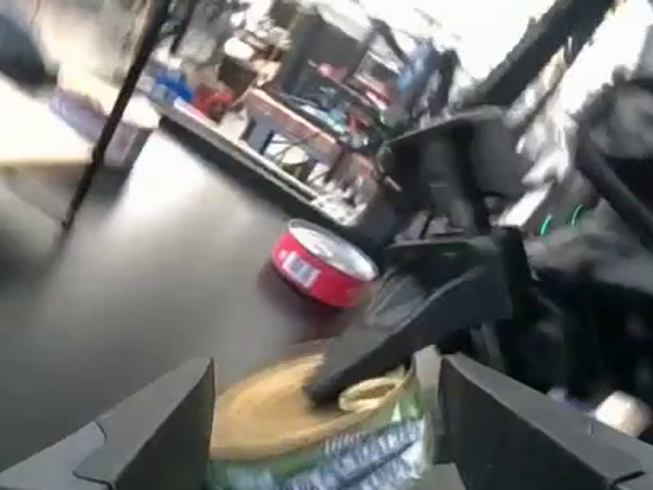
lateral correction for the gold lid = left
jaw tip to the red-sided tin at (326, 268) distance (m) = 0.300
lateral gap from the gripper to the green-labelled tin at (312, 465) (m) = left: 0.003
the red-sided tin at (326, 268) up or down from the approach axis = down
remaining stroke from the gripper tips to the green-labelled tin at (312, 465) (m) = 0.028
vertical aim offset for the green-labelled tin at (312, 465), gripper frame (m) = down: 0.044
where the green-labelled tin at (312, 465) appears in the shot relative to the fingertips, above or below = below
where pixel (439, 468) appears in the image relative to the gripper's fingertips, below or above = below
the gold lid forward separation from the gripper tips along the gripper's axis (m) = 0.046
